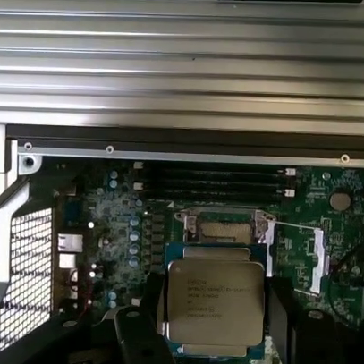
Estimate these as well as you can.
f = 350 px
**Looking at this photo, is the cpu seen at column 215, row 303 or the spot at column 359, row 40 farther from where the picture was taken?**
The spot at column 359, row 40 is further away.

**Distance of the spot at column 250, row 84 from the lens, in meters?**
Roughly 0.374 meters from the viewpoint.

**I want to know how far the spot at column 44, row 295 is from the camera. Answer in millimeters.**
It's roughly 323 millimeters from the lens.

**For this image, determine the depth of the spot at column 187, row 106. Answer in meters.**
It's roughly 0.377 meters from the lens.

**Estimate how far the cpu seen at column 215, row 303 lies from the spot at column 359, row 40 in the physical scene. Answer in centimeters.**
approx 34.7 centimeters

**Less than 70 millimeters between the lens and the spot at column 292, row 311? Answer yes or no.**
no

